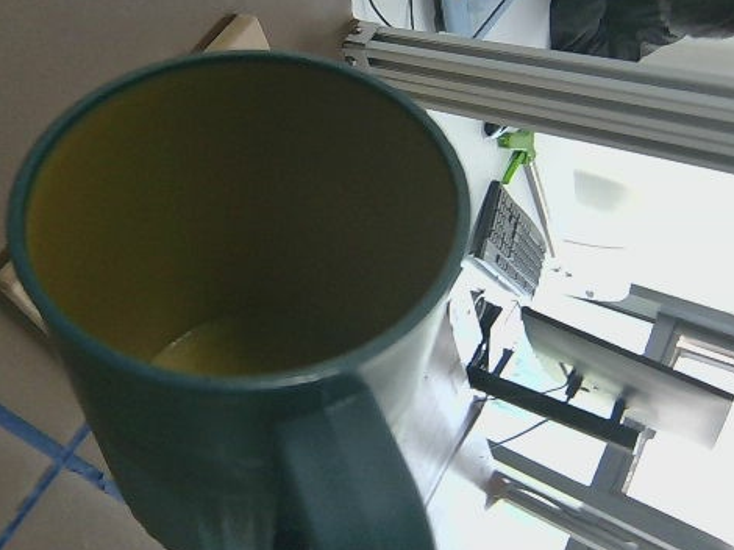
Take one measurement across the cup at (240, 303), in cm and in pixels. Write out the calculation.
Physical size ~ 6.0 cm
Opposite edges: (35, 303), (442, 303)
Size in pixels = 442 - 35 = 407 px
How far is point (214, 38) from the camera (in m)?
0.49
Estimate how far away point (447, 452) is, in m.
1.16
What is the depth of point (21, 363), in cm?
43.1
